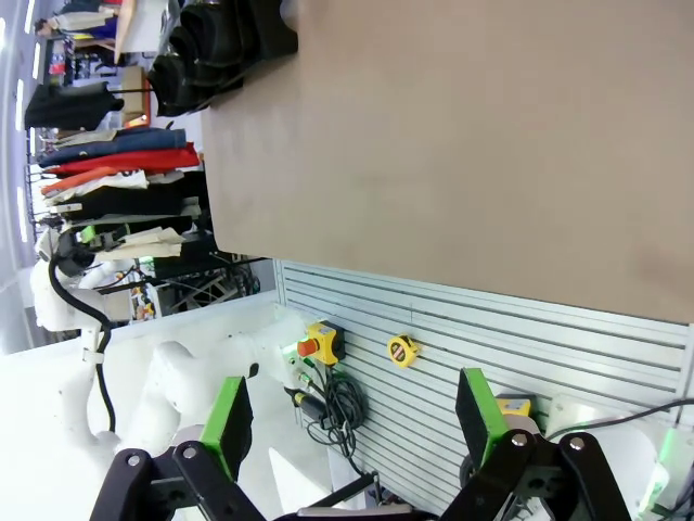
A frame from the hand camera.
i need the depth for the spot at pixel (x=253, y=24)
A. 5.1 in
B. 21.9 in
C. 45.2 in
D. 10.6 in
B.
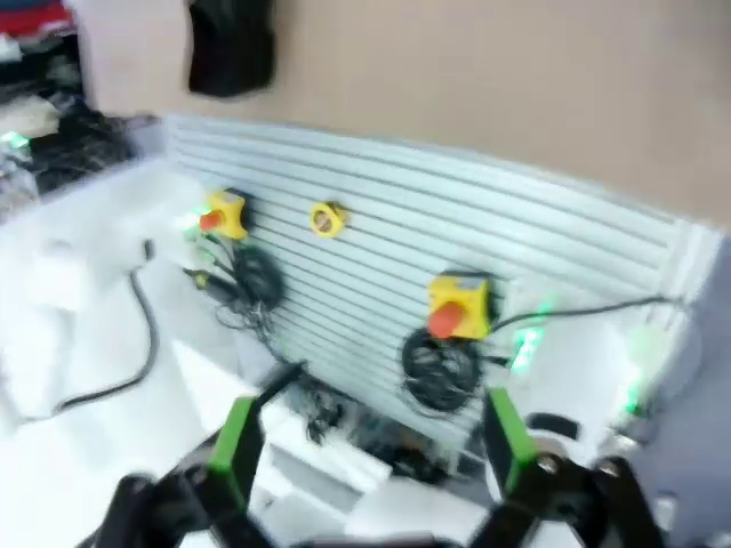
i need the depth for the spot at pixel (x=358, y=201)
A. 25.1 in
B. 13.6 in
A.
